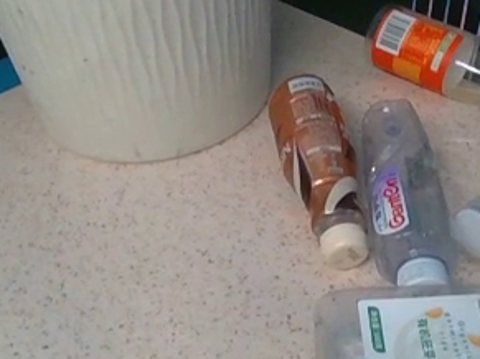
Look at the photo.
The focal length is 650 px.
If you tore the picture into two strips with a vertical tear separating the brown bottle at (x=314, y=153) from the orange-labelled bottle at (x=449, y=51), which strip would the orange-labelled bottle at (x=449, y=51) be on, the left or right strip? right
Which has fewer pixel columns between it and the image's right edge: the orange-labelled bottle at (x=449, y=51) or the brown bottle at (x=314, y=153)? the orange-labelled bottle
